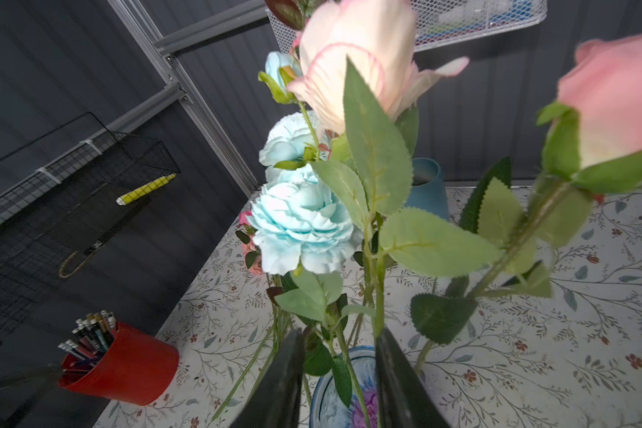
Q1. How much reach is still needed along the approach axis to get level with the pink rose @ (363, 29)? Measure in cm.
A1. 6.4

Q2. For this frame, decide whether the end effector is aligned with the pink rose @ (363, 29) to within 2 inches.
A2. nope

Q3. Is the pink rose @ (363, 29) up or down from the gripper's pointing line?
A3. up

